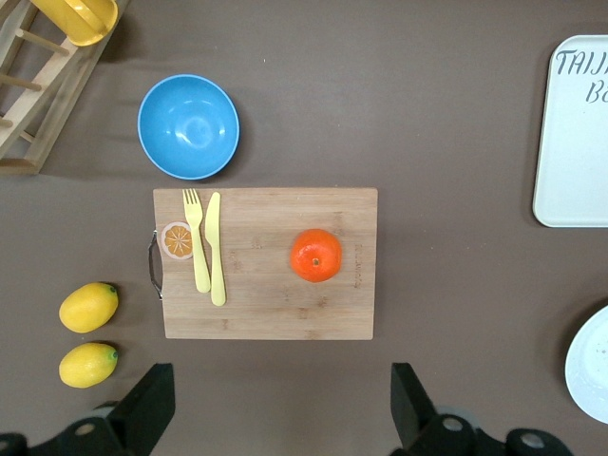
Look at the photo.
### What's the straight-line gap from fingertip to the cutting board at pixel 271,303?
16.2 inches

### What's the straight-line gap from fingertip to the orange at pixel 315,258?
13.1 inches

